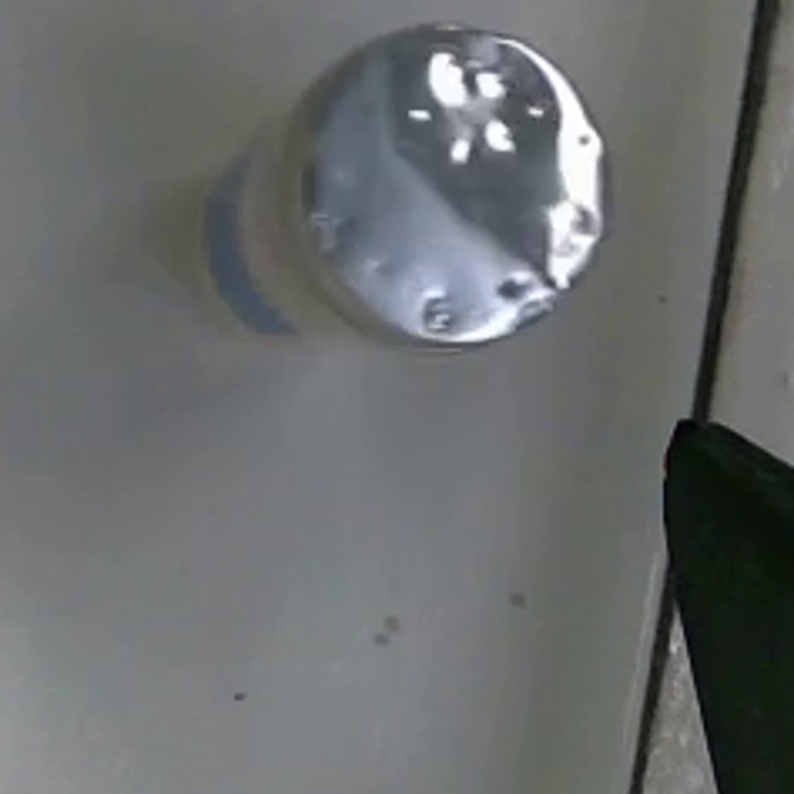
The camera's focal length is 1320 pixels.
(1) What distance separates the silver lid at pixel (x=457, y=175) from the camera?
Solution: ~22.9 centimeters
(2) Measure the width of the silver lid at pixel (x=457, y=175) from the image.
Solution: ~5.5 centimeters
